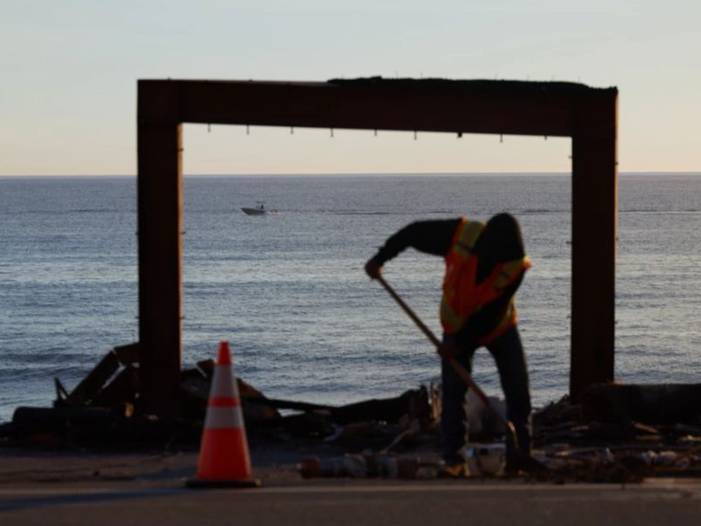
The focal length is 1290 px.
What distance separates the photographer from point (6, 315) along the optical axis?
48.3 m

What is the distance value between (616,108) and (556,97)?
1.79 ft

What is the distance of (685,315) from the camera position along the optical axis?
4709cm

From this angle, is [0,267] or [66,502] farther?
[0,267]

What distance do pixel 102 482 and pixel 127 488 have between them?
1.38 ft

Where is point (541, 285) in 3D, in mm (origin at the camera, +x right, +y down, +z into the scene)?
(8553, 1030, 57776)

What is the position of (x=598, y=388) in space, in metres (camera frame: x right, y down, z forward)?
(2.03, 1.03, 10.54)

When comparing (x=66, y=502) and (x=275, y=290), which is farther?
(x=275, y=290)

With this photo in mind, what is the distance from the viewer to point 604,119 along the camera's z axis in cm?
1156

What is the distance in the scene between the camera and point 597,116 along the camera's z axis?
11.6 m

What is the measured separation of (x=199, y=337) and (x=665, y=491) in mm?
34620

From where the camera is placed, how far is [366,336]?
40.3 metres

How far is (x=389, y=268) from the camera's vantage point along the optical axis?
62.3 m

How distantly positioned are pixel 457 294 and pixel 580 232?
389cm

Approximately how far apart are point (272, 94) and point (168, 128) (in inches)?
38.5

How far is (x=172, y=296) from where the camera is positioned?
448 inches

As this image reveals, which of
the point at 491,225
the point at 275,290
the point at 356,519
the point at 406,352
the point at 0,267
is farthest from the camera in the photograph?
the point at 0,267

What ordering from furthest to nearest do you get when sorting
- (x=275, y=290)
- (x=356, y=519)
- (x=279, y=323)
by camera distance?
(x=275, y=290) → (x=279, y=323) → (x=356, y=519)

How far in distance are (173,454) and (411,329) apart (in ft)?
108

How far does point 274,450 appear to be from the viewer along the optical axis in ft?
32.0

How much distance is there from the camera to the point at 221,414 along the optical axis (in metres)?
7.65

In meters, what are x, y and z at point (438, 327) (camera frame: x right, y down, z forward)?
(2.64, 1.94, 38.81)

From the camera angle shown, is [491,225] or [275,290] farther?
[275,290]
